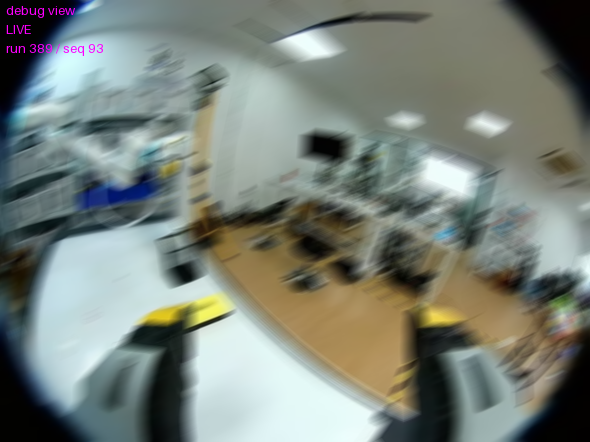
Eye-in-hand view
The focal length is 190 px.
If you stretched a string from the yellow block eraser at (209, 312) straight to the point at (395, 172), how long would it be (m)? 5.93 m
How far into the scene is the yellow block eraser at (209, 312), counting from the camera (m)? 0.30 m
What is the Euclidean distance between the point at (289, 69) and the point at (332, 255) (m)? 3.24 m
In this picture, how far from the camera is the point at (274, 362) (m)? 0.26 m
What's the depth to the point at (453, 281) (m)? 2.17 m
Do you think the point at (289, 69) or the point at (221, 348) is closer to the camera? The point at (221, 348)
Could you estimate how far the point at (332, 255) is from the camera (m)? 2.36 m
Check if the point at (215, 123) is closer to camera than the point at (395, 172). Yes
